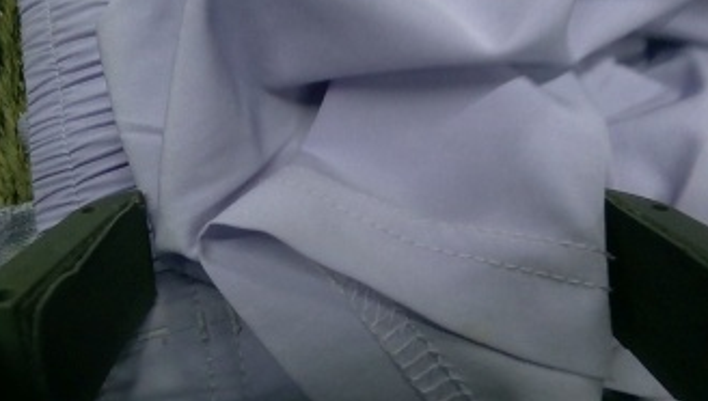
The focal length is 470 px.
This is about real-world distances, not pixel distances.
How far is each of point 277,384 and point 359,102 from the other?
5.6cm

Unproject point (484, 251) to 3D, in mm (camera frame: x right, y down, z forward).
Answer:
(22, 9, 82)

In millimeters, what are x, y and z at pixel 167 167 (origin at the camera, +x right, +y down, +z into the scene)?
(-37, -7, 89)

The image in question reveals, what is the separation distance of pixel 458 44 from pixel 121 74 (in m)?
0.069

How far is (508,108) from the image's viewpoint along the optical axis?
0.084m

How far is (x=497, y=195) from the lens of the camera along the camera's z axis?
8.4 cm

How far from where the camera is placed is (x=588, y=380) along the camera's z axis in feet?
0.278

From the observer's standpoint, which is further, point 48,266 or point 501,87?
point 501,87

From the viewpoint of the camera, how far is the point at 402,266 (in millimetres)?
82

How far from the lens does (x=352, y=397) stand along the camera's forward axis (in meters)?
0.082

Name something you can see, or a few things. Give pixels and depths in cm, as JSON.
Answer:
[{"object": "purple cloth", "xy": [400, 160], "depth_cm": 8.8}]

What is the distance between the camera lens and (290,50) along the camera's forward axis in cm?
9.1

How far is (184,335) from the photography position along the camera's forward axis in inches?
3.53

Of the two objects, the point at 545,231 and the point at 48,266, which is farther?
the point at 545,231

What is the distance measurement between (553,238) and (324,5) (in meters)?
0.058

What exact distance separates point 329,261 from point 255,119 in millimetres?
35

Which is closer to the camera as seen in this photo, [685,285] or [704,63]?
[685,285]

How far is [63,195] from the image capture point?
0.093 metres
